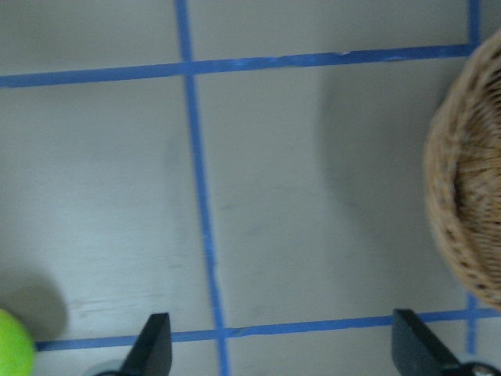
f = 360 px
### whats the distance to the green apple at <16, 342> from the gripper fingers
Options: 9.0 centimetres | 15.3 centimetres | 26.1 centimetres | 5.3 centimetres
26.1 centimetres

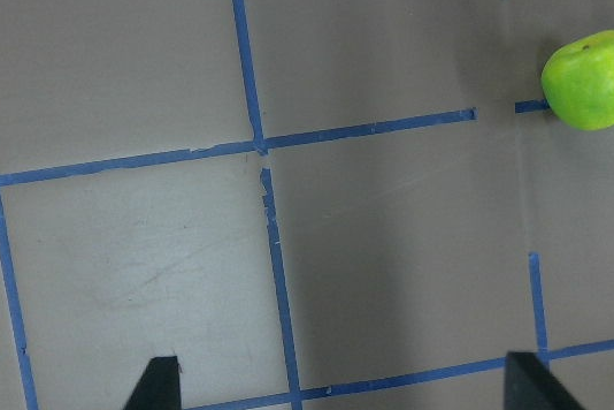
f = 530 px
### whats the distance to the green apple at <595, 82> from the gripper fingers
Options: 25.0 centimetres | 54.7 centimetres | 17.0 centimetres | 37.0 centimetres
37.0 centimetres

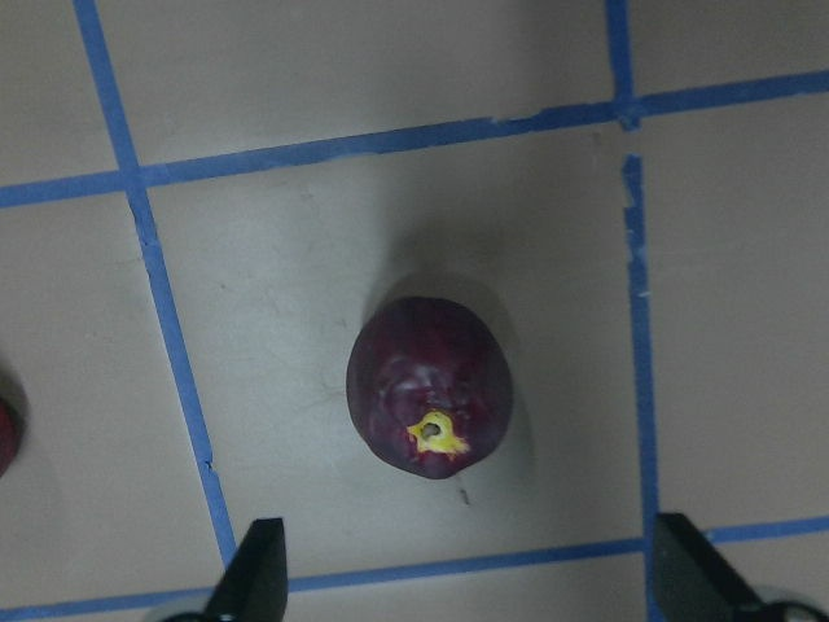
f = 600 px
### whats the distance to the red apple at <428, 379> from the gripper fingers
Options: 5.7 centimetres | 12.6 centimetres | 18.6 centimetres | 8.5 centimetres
8.5 centimetres

